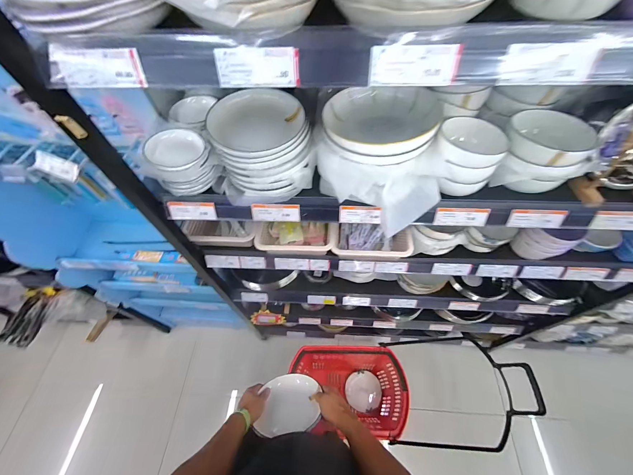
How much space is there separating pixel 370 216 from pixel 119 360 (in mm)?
1625

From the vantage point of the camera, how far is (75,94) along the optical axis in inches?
22.76

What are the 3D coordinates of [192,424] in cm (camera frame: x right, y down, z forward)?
(-65.8, 99.7, 144.4)

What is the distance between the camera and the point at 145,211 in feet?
1.819

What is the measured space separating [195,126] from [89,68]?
0.227 meters

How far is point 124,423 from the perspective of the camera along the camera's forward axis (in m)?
1.437

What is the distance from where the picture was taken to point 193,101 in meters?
0.585

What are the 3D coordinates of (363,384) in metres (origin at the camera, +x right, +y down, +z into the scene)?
(0.234, 0.727, 1.343)

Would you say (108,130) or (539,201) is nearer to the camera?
(539,201)

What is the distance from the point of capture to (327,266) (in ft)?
2.366

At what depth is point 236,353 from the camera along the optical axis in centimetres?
164.4

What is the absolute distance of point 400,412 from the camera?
1.037m

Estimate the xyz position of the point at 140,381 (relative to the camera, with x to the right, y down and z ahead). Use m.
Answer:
(-0.955, 0.784, 1.475)

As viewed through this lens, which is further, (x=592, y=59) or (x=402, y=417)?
(x=402, y=417)

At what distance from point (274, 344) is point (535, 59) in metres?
1.718

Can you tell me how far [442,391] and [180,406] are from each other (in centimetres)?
134.3

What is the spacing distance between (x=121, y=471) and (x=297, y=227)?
1622mm

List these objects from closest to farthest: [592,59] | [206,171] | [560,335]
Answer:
[592,59], [206,171], [560,335]

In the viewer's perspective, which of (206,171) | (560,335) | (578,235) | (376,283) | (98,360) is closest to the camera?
(206,171)

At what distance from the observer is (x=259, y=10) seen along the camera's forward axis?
28.0 cm

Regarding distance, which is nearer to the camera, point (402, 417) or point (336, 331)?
point (402, 417)

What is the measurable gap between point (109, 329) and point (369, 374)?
4.959 feet

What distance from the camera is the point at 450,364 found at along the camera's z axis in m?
1.343
